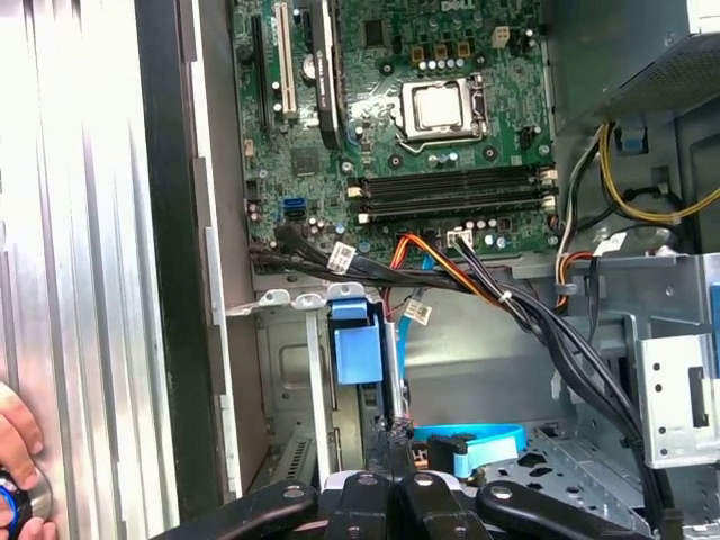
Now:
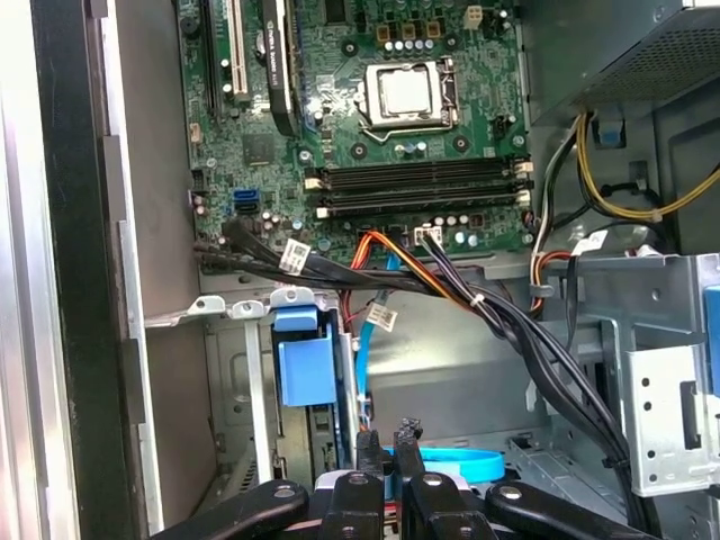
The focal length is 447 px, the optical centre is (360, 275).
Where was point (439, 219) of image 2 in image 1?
[469, 223]
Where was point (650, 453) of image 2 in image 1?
[661, 430]
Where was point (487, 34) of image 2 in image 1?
[514, 51]
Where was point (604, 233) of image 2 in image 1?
[623, 235]
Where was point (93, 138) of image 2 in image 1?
[186, 160]
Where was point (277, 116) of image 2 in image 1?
[325, 133]
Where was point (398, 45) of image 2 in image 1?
[432, 64]
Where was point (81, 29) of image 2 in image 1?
[177, 70]
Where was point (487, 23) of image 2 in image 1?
[514, 41]
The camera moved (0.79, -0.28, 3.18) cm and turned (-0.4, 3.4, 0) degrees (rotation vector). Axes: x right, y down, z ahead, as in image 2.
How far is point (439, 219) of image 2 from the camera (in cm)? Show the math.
In image 1: (469, 223)
Lens distortion: small
With the camera's turn undone = (469, 223) rotated by (0.4, -3.4, 0) degrees = (441, 221)
Shift in x = 441 - 439 = 2 px, too small to triangulate
Estimated depth ≈ 31.5 cm
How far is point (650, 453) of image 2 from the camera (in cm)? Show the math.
In image 1: (661, 430)
Lens distortion: small
With the camera's turn undone = (661, 430) rotated by (0.4, -3.4, 0) degrees = (623, 421)
Shift in y = 421 - 453 = -32 px
Pixels from centre = 421 - 275 = 146 px
Depth = (focal length · move down - pixels from centre · move ahead) / shift = (447 · (-0.28) - 146 · 3.18) / (-32) = (-125.16 - 464.28) / (-32) = -589.44 / (-32) = 18.4 cm
